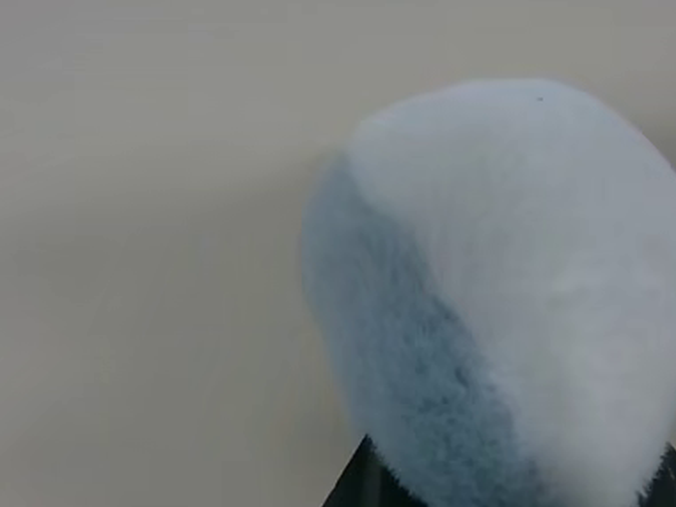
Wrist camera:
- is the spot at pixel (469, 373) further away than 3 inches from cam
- no
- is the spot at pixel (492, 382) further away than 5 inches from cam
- no
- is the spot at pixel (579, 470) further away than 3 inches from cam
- no
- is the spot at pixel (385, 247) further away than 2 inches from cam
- yes
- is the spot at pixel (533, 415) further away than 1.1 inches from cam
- yes
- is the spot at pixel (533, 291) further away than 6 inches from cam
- no
